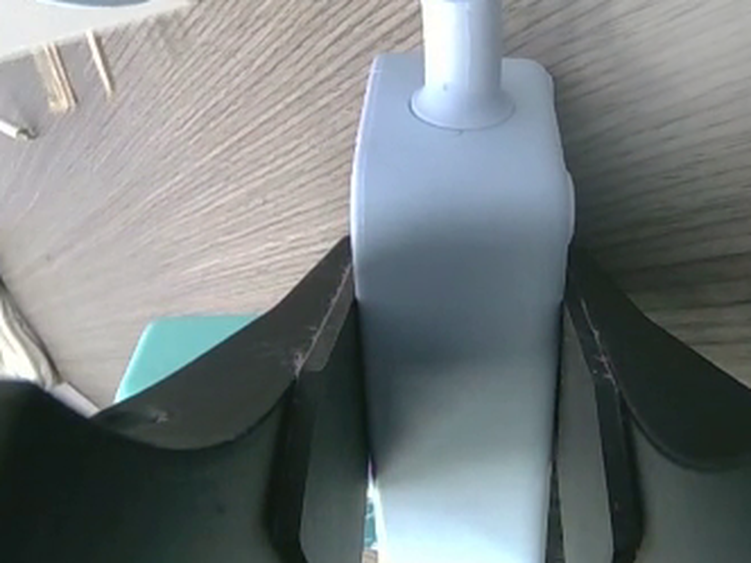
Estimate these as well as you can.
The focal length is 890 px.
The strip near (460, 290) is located 4 centimeters from the end effector's fingertips.
